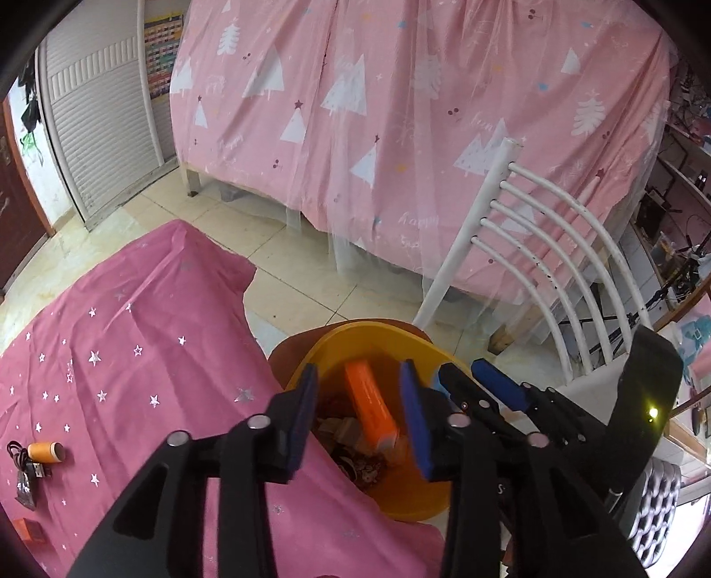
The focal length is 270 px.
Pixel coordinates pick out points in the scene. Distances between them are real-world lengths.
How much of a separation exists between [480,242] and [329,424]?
0.389m

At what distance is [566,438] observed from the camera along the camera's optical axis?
12.1cm

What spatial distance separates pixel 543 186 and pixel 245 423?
407 millimetres

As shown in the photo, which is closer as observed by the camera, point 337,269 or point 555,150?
point 555,150

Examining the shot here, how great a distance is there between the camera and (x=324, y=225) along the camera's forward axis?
997 millimetres

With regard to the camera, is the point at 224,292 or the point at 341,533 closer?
the point at 341,533

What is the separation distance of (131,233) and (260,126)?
3.495 ft

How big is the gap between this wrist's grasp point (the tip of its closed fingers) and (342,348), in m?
0.222

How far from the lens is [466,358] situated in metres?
1.038

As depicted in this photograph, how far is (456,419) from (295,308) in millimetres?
1044

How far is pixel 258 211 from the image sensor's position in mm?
1332

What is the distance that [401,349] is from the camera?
0.349 metres

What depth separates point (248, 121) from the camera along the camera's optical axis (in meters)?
0.893

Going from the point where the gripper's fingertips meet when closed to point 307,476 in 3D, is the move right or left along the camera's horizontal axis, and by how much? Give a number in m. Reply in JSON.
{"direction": "left", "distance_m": 0.029}

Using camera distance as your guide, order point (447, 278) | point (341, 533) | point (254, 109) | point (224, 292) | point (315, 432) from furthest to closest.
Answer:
point (254, 109), point (447, 278), point (315, 432), point (224, 292), point (341, 533)

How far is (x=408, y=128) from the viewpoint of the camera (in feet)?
2.322

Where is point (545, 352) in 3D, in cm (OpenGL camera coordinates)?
(92.0, -24.5, -109.0)

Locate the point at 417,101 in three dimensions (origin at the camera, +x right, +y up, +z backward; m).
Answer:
(0.181, 0.604, -0.642)

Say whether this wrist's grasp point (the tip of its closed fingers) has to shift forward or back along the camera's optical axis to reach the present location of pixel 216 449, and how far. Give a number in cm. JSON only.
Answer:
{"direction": "back", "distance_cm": 6.5}

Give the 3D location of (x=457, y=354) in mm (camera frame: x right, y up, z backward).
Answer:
(406, -209, -1045)

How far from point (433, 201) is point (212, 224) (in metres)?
1.147

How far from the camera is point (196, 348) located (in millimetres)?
170

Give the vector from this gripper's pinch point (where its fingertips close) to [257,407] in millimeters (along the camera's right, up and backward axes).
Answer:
(-63, -32, -26)

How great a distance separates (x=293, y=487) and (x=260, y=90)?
1200mm

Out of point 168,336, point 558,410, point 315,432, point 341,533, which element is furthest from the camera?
point 315,432

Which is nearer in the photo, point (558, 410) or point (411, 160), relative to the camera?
point (558, 410)

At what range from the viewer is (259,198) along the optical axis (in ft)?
4.508
